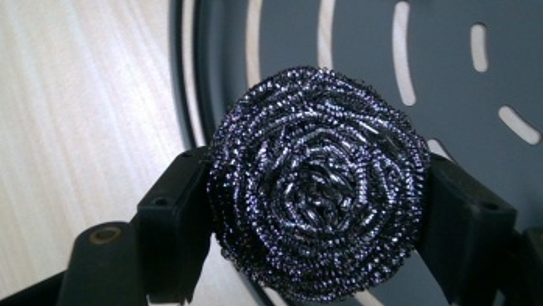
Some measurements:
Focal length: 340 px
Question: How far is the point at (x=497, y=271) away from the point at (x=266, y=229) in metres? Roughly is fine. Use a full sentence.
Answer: The point at (x=266, y=229) lies at a distance from the point at (x=497, y=271) of about 0.05 m.

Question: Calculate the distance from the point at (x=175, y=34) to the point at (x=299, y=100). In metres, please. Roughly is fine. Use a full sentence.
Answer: The direct distance between the point at (x=175, y=34) and the point at (x=299, y=100) works out to 0.15 m.

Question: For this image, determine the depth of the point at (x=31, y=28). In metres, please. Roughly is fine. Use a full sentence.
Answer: Relative to the camera, the point at (x=31, y=28) sits at a depth of 0.20 m.

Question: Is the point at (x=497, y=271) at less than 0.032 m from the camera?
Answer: No

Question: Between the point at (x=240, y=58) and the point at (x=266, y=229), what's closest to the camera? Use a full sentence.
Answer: In this photo, of the point at (x=240, y=58) and the point at (x=266, y=229), the one closer to the camera is the point at (x=266, y=229).

